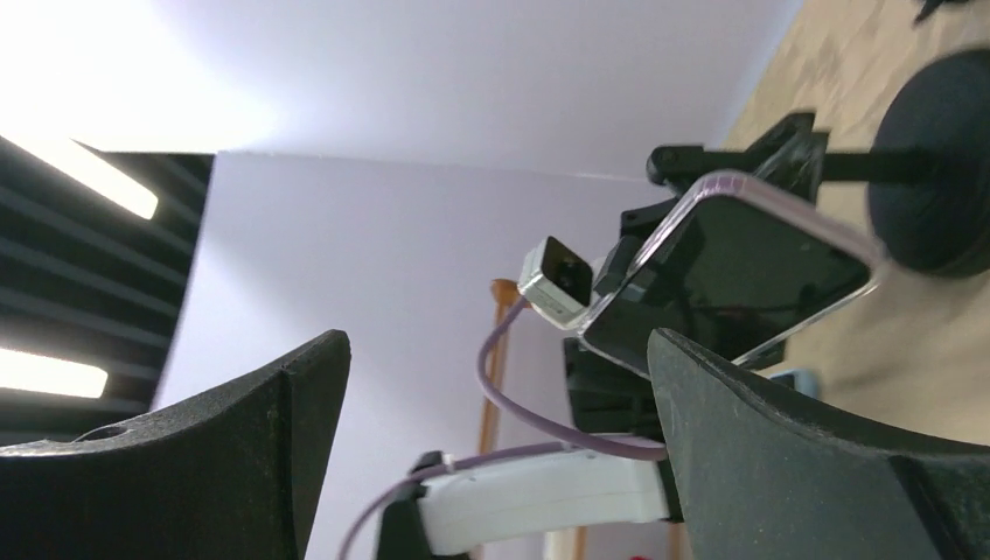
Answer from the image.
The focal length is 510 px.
<question>Placing a thin print of this photo face up on a lightbox and looking down, which side would the stand near [922, 168] appear on: left or right?</question>
<answer>right</answer>
<question>Which way should the camera pan to bring the phone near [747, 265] to the middle of the frame: right or left?</question>
<answer>right</answer>
<question>If the photo were rotated 360 degrees, which side would the phone end up on, right or left?</question>
<answer>right</answer>
